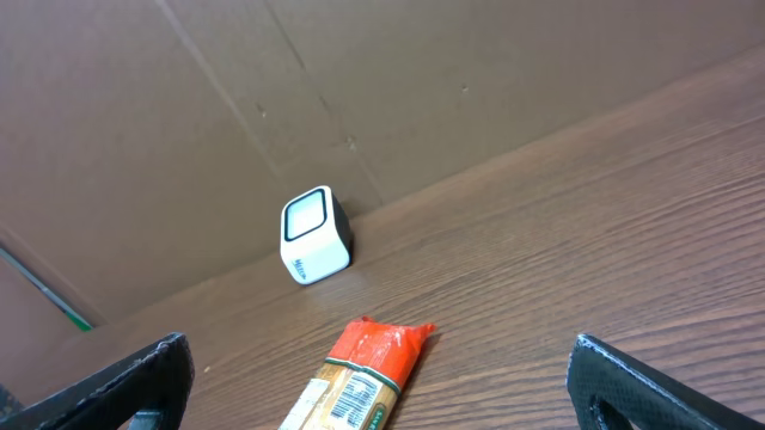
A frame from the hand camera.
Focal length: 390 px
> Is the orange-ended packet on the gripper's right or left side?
left
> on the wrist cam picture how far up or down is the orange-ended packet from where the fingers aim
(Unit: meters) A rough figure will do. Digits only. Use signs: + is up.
-0.18
